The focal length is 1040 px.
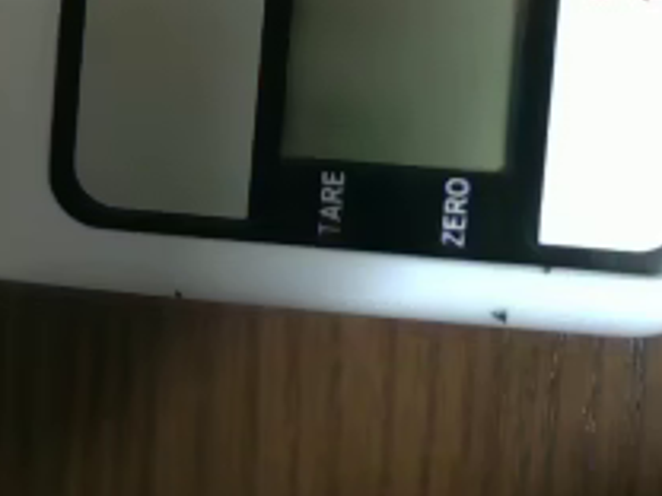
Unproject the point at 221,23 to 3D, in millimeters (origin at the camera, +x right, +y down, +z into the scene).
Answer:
(-9, -19, 89)

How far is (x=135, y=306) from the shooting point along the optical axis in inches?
4.57

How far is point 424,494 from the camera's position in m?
0.11

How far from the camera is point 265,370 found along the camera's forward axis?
113 millimetres

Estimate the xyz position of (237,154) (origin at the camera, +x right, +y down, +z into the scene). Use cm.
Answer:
(-0.8, -0.8, 9.0)

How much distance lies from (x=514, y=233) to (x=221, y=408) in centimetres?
4.2

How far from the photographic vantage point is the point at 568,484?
0.10 metres

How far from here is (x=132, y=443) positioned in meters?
0.12

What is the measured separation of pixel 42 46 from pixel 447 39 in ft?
0.11

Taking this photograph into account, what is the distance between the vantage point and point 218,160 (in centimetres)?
9.0

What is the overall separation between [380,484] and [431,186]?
1.48 inches

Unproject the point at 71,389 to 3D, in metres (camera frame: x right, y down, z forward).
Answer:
(-0.028, 0.015, 0.119)

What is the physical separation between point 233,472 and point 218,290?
3.0cm

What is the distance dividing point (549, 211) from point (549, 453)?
31 mm

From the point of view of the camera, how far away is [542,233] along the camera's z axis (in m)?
0.09

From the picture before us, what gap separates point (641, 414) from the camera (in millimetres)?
103

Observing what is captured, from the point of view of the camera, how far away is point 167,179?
0.09 meters

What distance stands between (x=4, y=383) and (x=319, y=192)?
0.165 ft
